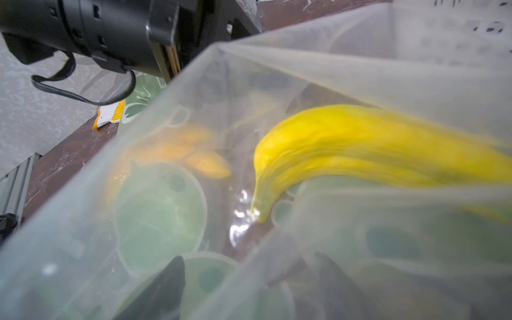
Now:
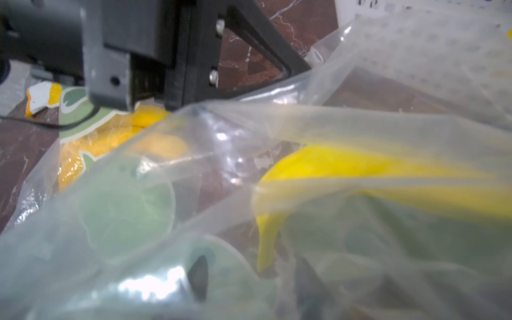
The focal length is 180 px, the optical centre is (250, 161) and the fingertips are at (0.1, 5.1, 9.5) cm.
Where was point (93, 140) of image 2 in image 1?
[141, 149]
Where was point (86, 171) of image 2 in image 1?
[130, 175]
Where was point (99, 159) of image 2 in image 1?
[143, 166]
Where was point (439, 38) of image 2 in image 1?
out of view
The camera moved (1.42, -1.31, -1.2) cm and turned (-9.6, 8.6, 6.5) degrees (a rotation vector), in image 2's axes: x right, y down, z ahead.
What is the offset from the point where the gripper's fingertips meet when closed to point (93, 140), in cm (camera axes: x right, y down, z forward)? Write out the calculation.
In image 1: (141, 149)
Lens distortion: small
Corrected for the turn = (141, 149) rotated by (9.6, -8.6, -6.5) degrees = (94, 131)
Disparity in y = 131 − 140 = -9 px, too small to triangulate
Depth ≈ 18.8 cm
Right of the camera ≈ -16.4 cm
Down from the camera ≈ -2.0 cm
From the fingertips = (right, down, depth) − fingertips = (-16.4, -2.0, 18.8) − (0.1, 5.1, 9.5) = (-16.5, -7.1, 9.3) cm
Would the fingertips close on that exact spot? no
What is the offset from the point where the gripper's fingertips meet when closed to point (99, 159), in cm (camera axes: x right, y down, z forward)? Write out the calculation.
In image 1: (143, 166)
Lens distortion: small
Corrected for the turn = (143, 166) rotated by (9.6, -8.6, -6.5) degrees = (102, 150)
Disparity in y = 150 − 159 = -9 px, too small to triangulate
Depth ≈ 18.4 cm
Right of the camera = (x − centre x) × depth / focal length = (99 − 250) × 18.4 / 180 = -15.4 cm
Down from the camera = (y − centre y) × depth / focal length = (159 − 161) × 18.4 / 180 = -0.2 cm
From the fingertips = (right, down, depth) − fingertips = (-15.4, -0.2, 18.4) − (0.1, 5.1, 9.5) = (-15.5, -5.3, 8.9) cm
Would the fingertips close on that exact spot? no
